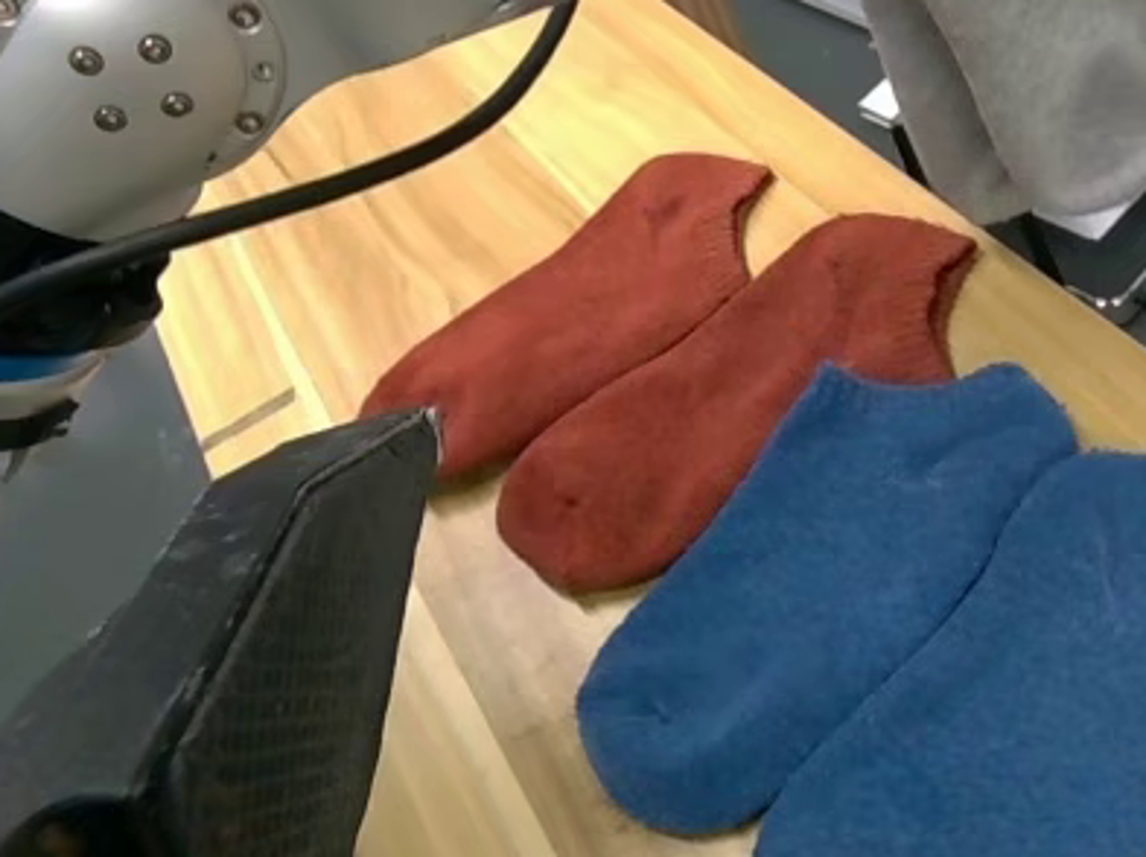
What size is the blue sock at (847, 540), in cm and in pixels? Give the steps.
Real span ≈ 16.8 cm
Opposite edges: (633, 811), (982, 371)
Span in pixels = √((982 − 633)² + (811 − 371)²) = 562 px
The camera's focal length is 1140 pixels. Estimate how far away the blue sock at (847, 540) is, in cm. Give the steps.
Depth = focal length × real span / span in pixels = 1140 × 16.8 / 562 = 34.1 cm
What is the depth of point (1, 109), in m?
0.209
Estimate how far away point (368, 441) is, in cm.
8.9
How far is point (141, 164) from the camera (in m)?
0.222
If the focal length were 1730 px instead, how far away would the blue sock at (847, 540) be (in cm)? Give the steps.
Depth = focal length × real span / span in pixels = 1730 × 16.8 / 562 = 51.7 cm
